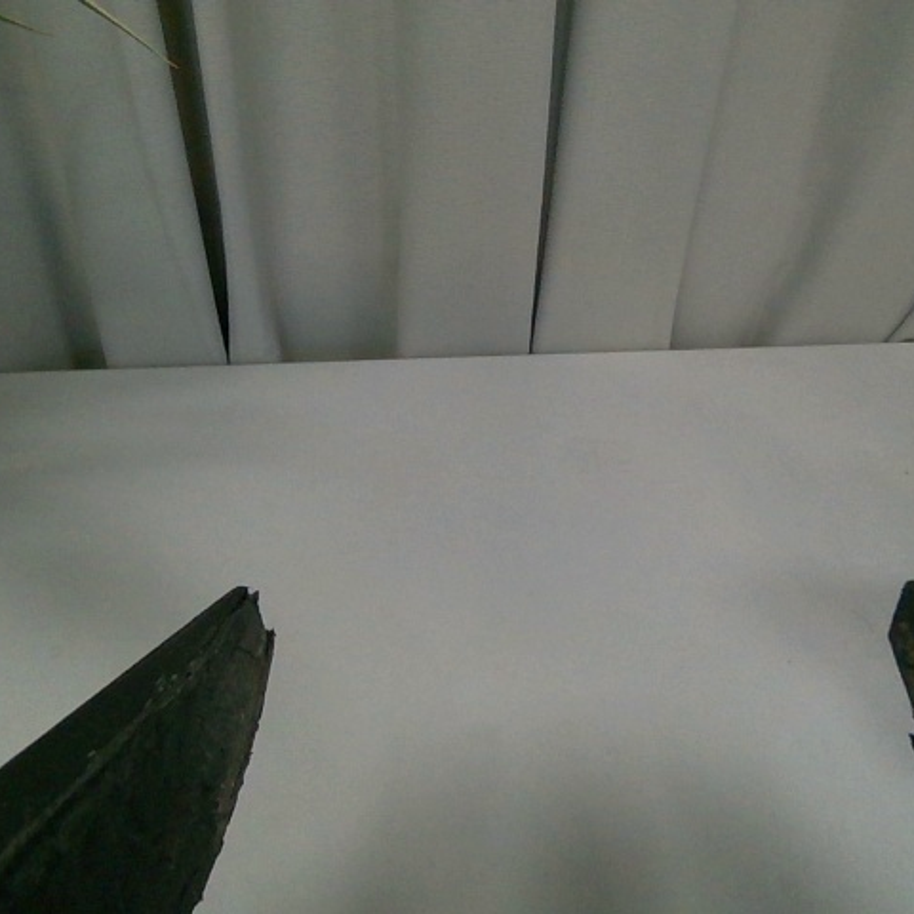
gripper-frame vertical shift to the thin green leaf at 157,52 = up: 58 millimetres
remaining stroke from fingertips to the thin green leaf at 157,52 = 379 millimetres
